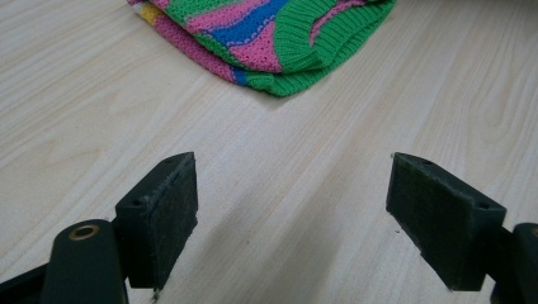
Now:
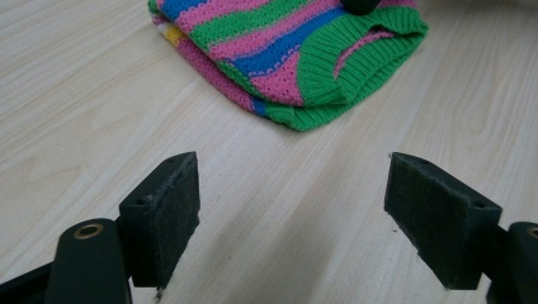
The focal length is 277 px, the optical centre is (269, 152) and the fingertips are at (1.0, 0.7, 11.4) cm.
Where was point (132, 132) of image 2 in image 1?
[149, 117]
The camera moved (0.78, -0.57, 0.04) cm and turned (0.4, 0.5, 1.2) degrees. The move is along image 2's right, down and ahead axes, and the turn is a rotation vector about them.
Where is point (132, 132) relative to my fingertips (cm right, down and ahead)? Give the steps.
In image 1: (149, 117)
Lens distortion: small
With the camera's turn undone = (149, 117) rotated by (-0.4, -0.5, -1.2) degrees = (146, 121)
Shift in x = 146 - 132 = 14 px
Pixels from centre = 146 - 269 = -123 px
Depth = (focal length × move right - pixels from centre × move ahead) / shift = (277 × 0.78 - (-123) × 0.04) / 14 = (216.06 - (-4.92)) / 14 = 220.98 / 14 = 15.8 cm
Right of the camera = (x - centre x) × depth / focal length = (132 - 269) × 15.8 / 277 = -7.8 cm
Down from the camera = (y - centre y) × depth / focal length = (132 - 152) × 15.8 / 277 = -1.1 cm
From the fingertips = (right, down, depth) - fingertips = (-7.8, -1.1, 15.8) - (1.0, 0.7, 11.4) = (-8.8, -1.8, 4.4) cm
Between the fingers? no
